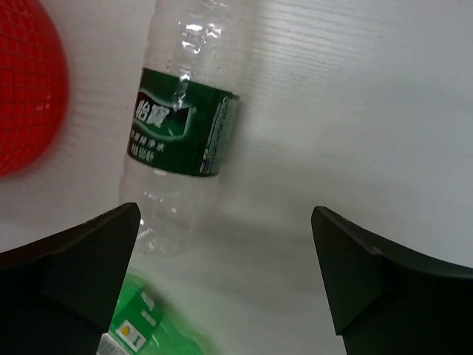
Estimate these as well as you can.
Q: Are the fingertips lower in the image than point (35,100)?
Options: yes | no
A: yes
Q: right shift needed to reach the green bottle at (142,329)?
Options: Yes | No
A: No
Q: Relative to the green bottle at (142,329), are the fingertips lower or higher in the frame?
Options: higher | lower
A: higher
